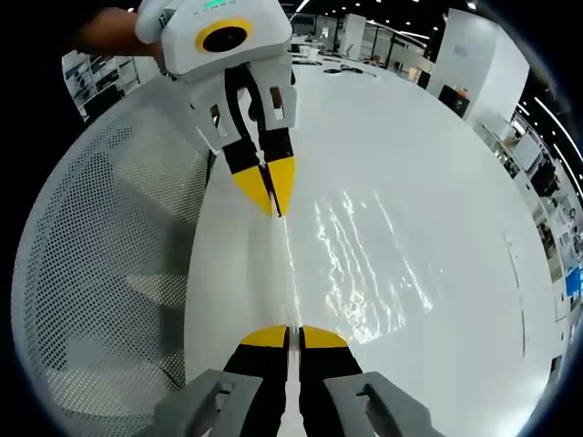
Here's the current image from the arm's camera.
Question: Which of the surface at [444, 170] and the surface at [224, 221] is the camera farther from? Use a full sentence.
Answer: Of the surface at [444, 170] and the surface at [224, 221], the more remote from the camera is the surface at [444, 170].

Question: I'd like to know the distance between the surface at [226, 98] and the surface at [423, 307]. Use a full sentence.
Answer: The surface at [226, 98] and the surface at [423, 307] are 0.260 m apart.

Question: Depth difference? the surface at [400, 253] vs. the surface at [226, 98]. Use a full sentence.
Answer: The range offset of the surface at [400, 253] beyond the surface at [226, 98] is 0.093 m.

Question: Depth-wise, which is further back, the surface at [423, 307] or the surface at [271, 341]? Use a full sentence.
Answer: Between the surface at [423, 307] and the surface at [271, 341], the greater distance from the camera belongs to the surface at [423, 307].

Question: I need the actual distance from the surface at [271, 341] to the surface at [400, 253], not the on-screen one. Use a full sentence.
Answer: The distance separating the surface at [271, 341] and the surface at [400, 253] is roughly 0.174 m.

